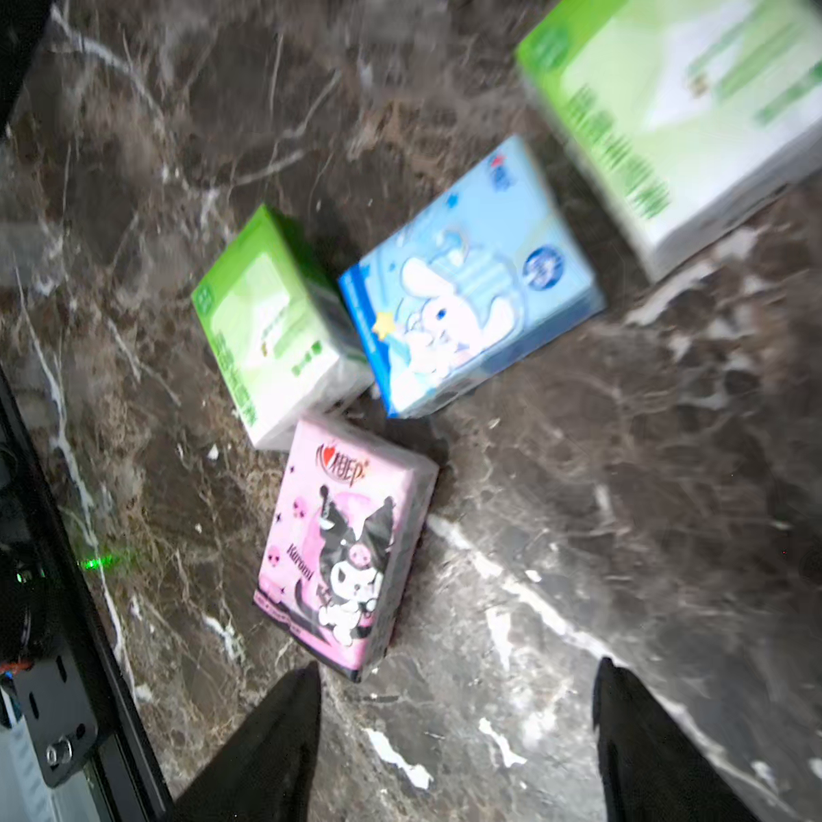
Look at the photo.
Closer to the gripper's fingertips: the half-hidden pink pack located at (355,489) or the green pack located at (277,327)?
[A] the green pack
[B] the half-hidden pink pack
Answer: [B] the half-hidden pink pack
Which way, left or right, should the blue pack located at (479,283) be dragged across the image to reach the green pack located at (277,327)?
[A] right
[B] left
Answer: [B] left
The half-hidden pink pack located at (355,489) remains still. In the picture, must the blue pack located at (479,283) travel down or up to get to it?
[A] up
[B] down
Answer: [B] down
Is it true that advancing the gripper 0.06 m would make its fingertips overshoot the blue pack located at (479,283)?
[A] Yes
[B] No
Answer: [B] No
